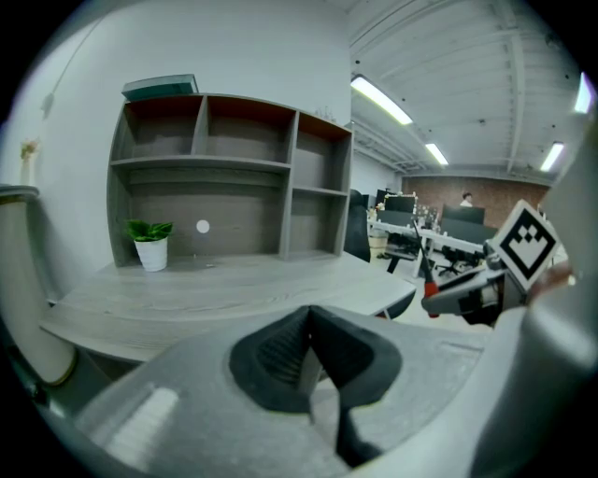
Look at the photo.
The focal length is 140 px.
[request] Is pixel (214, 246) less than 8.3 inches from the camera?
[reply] no
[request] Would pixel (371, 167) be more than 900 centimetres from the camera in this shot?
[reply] no
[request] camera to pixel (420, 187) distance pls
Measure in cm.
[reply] About 396.8 centimetres from the camera.
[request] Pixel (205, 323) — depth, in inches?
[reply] I'd say 7.7 inches.
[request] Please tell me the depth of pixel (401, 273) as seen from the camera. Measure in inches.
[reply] 83.1 inches, roughly.
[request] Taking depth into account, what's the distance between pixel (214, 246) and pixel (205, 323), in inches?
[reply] The distance is about 15.0 inches.
